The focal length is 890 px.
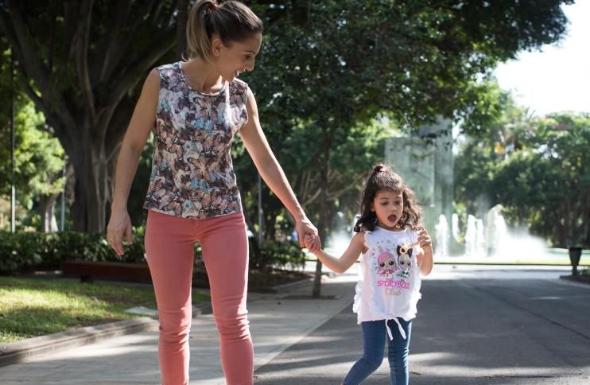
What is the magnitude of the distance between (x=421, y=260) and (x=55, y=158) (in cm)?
4218

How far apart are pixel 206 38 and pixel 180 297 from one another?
1.22 m

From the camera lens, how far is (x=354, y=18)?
17.3 m

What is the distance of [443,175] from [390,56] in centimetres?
3188

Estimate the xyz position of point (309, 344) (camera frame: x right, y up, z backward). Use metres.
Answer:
(0.15, -1.56, -9.14)

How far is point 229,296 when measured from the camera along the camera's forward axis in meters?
4.13

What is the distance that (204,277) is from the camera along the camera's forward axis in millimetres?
19276

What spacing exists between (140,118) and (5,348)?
431cm

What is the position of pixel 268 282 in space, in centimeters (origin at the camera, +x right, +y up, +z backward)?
(-62, -211, -2073)

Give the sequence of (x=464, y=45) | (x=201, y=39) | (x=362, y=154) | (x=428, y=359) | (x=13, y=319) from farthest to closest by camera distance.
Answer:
(x=362, y=154) → (x=464, y=45) → (x=13, y=319) → (x=428, y=359) → (x=201, y=39)

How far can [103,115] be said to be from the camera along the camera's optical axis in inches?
851

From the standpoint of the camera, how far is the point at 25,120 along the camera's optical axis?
39.8 metres

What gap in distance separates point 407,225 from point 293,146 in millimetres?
35787

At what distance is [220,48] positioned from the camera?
4.06 m

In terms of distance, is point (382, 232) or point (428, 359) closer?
point (382, 232)

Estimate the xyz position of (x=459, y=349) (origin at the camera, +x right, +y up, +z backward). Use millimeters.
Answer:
(1568, -1493, -8358)

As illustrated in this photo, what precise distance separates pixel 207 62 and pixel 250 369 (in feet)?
4.72

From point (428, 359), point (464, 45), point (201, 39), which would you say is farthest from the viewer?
point (464, 45)

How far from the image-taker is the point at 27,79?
2283 cm

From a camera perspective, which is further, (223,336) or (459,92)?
(459,92)

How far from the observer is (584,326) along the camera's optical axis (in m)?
10.3

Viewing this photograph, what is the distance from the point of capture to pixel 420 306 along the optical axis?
46.6 feet
